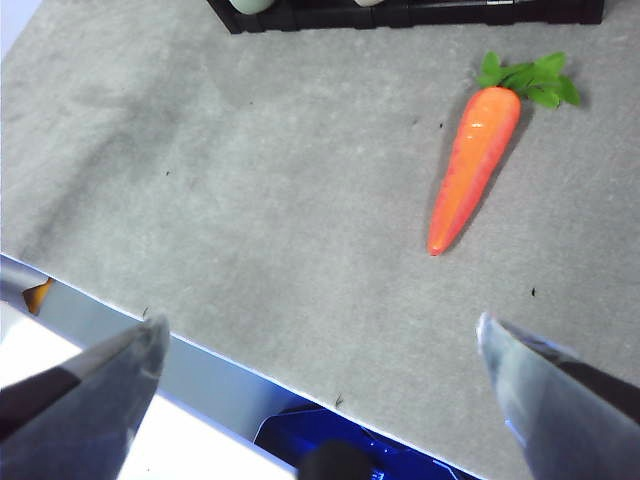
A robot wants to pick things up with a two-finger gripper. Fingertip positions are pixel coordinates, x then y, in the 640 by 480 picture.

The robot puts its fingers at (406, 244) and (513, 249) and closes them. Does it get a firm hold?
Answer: No

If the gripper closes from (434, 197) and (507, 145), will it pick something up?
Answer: No

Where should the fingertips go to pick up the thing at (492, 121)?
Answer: [[436, 169], [500, 190]]

